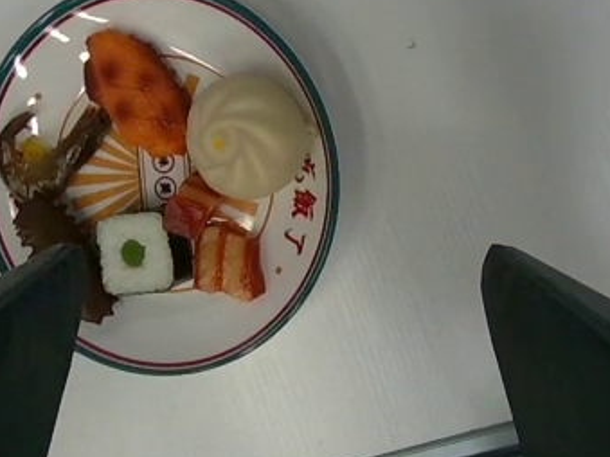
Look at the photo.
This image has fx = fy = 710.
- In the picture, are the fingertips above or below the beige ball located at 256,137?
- Below.
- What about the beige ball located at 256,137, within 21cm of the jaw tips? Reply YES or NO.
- YES.
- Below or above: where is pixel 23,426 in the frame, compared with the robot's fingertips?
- Below.
